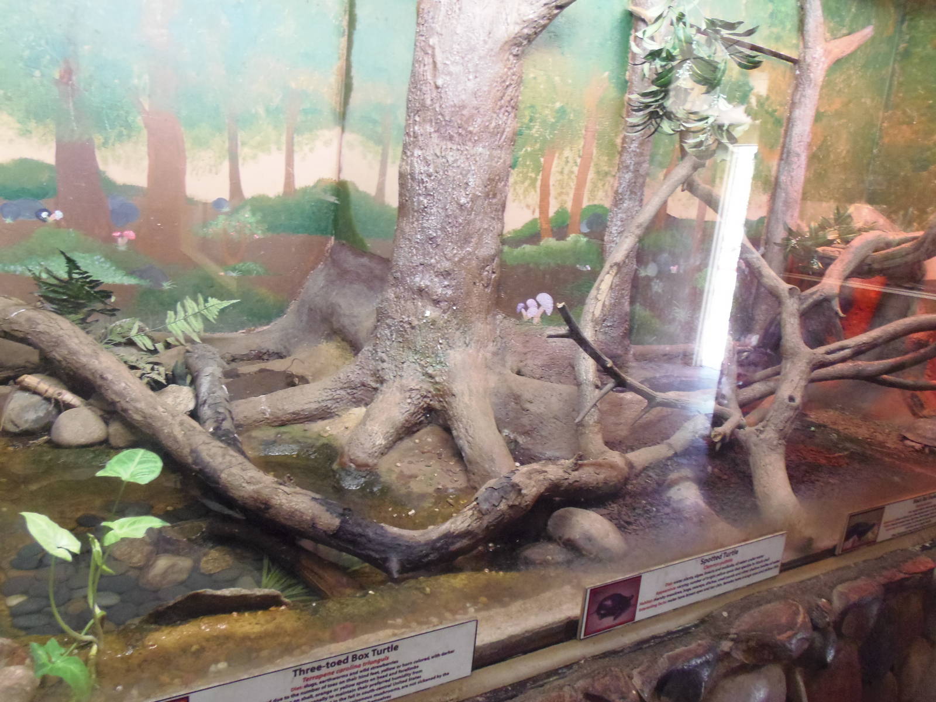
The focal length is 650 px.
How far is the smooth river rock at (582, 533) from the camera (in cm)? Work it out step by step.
Endpoints: (550, 515), (626, 550)
Real size ≈ 14.7 cm
Apparent size = sqrt((626 - 550)^2 + (550 - 515)^2) = 84 px
Depth = focal length * real size / apparent size = 650 * 14.7 / 84 = 113.8 cm
